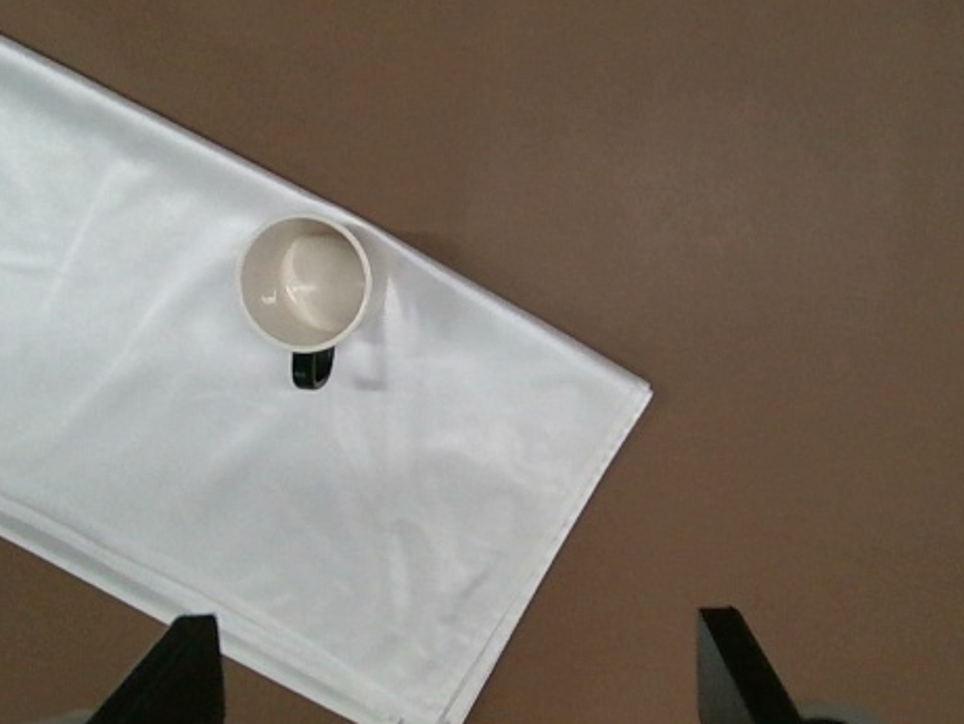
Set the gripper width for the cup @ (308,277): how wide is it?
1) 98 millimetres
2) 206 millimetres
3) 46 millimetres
1)
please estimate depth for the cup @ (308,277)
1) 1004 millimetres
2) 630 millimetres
2)
